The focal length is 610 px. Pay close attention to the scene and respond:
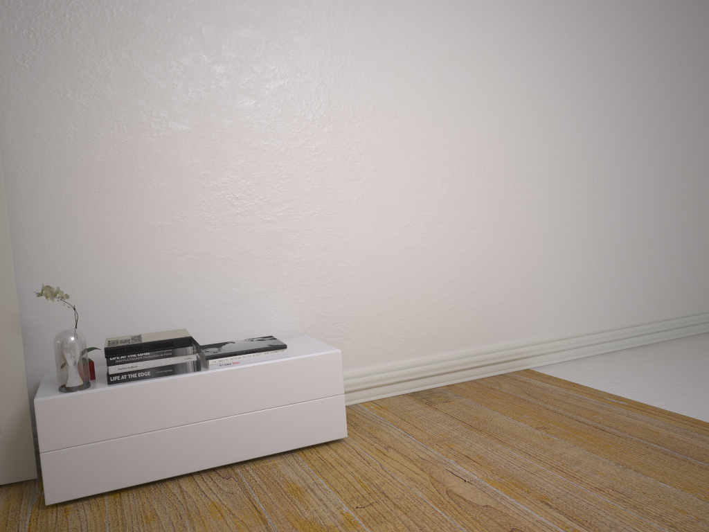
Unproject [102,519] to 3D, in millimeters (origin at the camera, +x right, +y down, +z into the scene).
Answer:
(-974, 893, 2164)

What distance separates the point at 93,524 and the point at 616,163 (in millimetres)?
3581

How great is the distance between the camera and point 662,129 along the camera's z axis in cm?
423

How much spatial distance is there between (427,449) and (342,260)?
3.67ft

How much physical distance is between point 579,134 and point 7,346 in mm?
3350

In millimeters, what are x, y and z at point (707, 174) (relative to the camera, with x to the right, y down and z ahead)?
(2383, -665, 4444)

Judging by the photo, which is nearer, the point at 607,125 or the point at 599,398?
the point at 599,398

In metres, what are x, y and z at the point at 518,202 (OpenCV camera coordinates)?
(0.85, -0.39, 3.74)

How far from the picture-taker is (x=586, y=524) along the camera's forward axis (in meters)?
1.91

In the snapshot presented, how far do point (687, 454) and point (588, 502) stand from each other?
60cm

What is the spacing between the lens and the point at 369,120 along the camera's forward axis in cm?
330

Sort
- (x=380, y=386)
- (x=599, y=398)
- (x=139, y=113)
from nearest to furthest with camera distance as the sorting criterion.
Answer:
(x=139, y=113), (x=599, y=398), (x=380, y=386)

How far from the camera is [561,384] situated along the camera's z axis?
11.2ft

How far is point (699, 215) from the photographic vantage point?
4.43 metres

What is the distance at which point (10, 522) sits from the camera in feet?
7.19

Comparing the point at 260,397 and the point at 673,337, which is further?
the point at 673,337

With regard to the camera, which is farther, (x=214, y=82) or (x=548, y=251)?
(x=548, y=251)

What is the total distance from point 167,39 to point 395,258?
5.15 ft

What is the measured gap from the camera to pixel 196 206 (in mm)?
2941

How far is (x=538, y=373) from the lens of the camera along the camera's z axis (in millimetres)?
3703

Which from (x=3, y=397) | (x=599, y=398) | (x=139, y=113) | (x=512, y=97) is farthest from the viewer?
(x=512, y=97)

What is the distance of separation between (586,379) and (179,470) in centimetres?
227

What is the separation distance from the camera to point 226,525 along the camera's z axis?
2061mm
